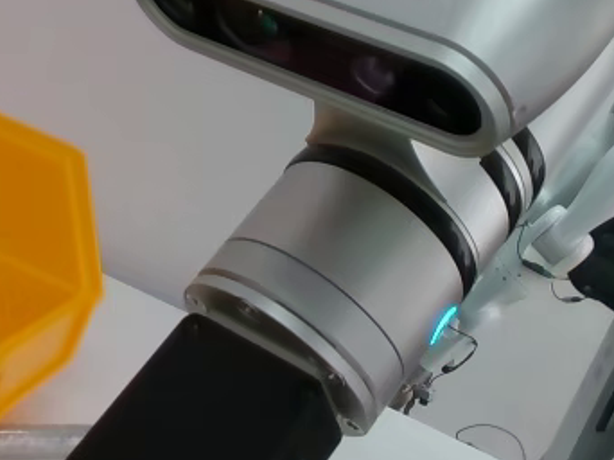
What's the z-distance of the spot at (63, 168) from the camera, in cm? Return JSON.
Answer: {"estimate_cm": 50.6}
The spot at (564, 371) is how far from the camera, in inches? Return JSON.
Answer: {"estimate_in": 91.7}
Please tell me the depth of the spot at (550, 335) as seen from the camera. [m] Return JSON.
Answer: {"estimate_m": 2.319}
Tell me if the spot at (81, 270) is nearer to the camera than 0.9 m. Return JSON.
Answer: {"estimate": true}
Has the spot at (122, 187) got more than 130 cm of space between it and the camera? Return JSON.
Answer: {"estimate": false}
